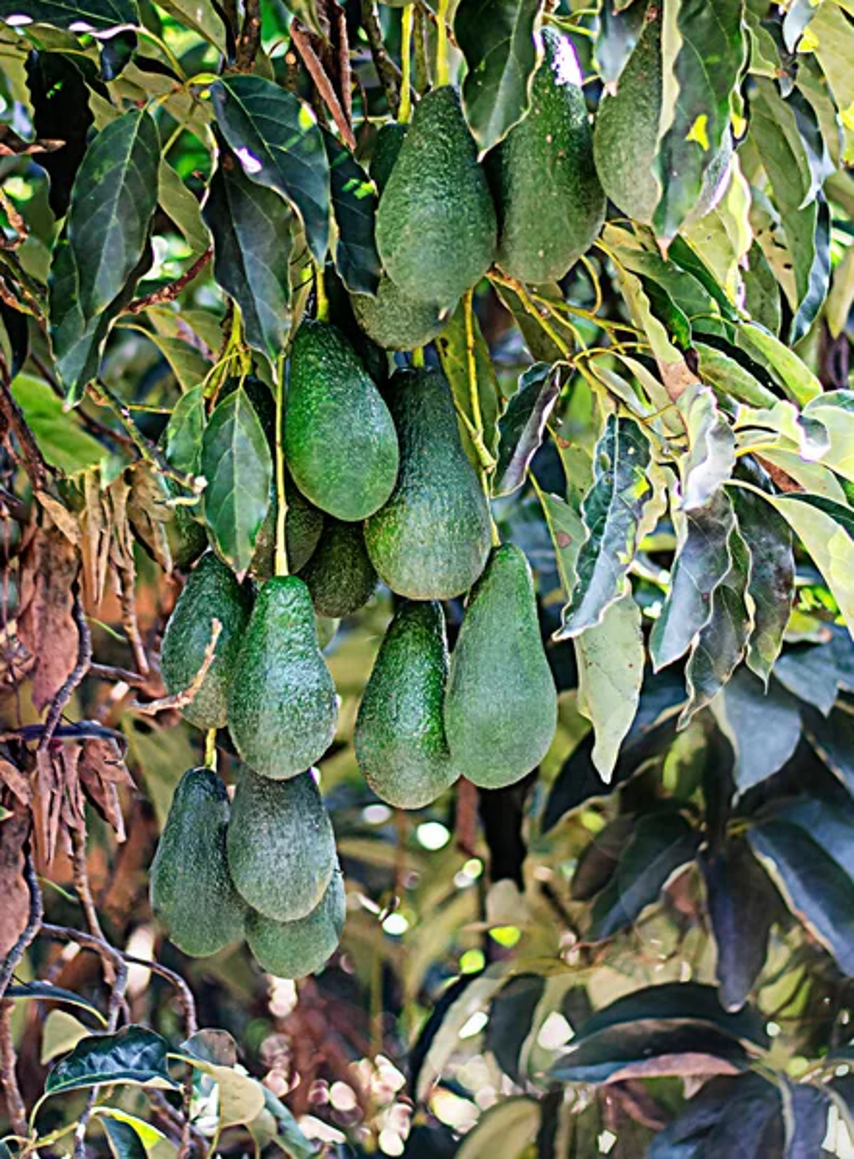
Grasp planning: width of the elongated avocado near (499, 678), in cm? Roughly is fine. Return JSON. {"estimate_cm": 5}
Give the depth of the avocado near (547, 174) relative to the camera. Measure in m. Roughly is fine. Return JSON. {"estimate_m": 1.05}
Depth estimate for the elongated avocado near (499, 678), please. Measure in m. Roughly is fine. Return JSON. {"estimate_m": 1.12}
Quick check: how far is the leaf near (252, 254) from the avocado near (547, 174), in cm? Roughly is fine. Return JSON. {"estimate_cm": 15}
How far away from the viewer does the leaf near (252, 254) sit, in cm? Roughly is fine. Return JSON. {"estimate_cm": 106}
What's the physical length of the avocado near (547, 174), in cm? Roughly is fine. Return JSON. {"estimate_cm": 12}
